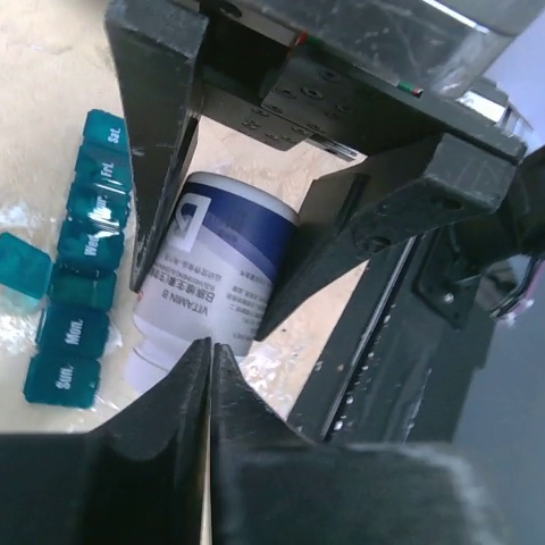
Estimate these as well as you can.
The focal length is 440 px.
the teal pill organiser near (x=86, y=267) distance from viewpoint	27.9 cm.
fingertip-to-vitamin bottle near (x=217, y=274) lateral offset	Right by 0.2 cm.
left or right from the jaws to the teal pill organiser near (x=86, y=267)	Left.
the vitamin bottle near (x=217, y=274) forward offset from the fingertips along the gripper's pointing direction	2.6 cm.
